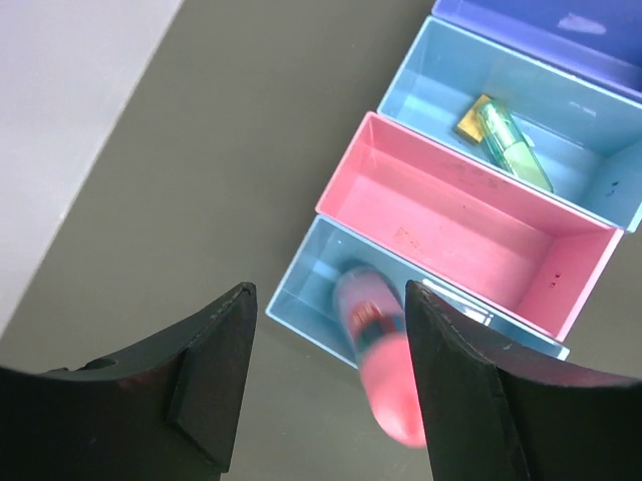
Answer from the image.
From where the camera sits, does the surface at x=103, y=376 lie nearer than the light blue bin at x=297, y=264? yes
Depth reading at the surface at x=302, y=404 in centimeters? 31.7
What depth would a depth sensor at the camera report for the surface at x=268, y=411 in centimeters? 32.0
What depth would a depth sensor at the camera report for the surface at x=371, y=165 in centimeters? 31.8
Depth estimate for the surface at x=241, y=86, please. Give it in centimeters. 34.5
